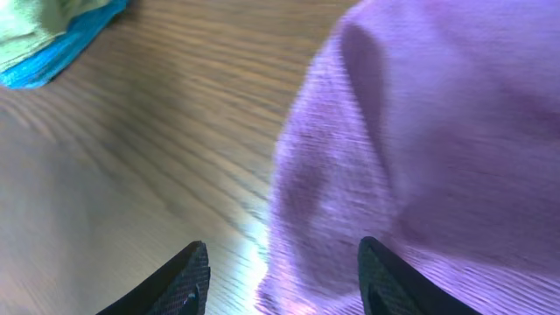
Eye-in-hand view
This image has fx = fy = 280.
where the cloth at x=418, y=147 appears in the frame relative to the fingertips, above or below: Above
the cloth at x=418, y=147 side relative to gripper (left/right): Right
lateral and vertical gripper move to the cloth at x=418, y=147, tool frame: Right: 6.5 centimeters, then up: 2.1 centimeters
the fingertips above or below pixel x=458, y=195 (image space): Below
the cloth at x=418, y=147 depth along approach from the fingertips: 4.8 centimeters
